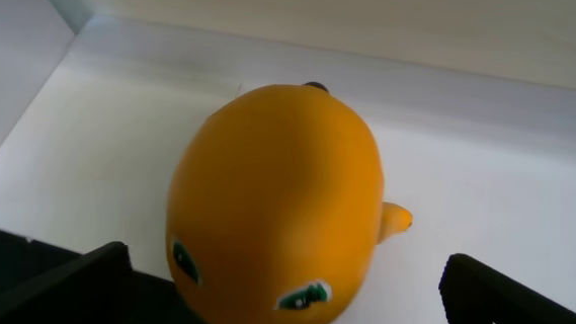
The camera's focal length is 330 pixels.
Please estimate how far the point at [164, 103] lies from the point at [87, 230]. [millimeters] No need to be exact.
The distance is about 106 mm.

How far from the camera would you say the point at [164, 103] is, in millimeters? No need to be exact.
The depth is 249 mm.

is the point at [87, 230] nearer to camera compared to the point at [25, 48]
yep

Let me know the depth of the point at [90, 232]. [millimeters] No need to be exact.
The point at [90, 232] sits about 202 mm away.

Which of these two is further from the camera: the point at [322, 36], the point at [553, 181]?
The point at [322, 36], I'd say.

